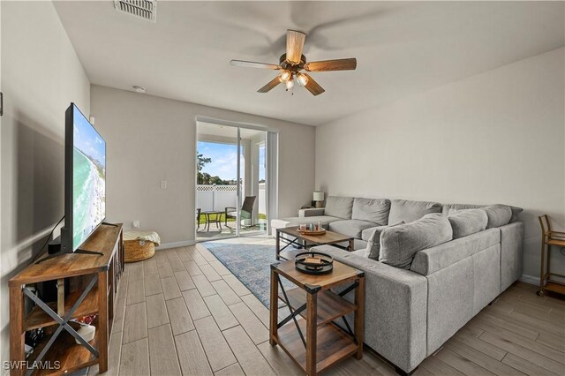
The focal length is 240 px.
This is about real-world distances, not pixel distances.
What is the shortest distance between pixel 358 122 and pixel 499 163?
241 centimetres

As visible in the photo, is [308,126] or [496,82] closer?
[496,82]

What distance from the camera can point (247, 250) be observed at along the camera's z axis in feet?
12.8

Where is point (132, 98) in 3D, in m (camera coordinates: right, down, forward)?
(-2.37, -1.42, 3.74)

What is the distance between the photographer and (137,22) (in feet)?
7.03

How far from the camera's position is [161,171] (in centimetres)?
398

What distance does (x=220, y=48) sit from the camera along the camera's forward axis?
8.24 ft

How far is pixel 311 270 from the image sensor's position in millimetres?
1479

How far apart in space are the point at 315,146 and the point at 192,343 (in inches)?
195

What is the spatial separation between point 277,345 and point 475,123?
11.7 feet

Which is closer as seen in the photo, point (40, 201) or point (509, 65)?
point (40, 201)

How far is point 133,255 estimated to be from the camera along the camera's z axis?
10.8 ft

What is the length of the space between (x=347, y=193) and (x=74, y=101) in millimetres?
4537

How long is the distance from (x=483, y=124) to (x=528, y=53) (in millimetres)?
805

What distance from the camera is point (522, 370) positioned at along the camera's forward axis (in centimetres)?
146

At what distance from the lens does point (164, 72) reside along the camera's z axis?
3.08 m

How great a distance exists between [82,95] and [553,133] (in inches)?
215

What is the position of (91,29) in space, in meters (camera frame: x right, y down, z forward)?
(-1.80, -1.49, 2.22)

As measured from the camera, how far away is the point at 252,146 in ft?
17.4

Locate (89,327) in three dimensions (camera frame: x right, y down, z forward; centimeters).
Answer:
(-131, 95, 160)

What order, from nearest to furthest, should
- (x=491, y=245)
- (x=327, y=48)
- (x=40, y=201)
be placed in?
(x=40, y=201)
(x=491, y=245)
(x=327, y=48)

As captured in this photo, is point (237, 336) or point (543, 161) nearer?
point (237, 336)

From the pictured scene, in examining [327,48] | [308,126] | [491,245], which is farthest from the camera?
[308,126]
